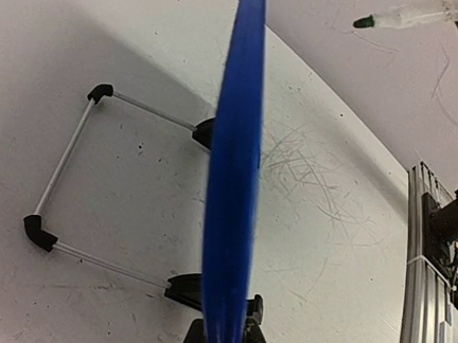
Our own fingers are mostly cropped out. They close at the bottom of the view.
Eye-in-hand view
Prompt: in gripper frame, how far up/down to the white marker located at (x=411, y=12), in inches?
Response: Move the gripper 3.3 in up.

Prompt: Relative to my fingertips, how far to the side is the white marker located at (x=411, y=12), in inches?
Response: 2.3 in to the right, roughly.

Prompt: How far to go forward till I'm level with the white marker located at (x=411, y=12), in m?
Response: Approx. 0.049 m.

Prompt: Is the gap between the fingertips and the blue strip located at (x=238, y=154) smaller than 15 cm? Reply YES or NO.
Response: YES

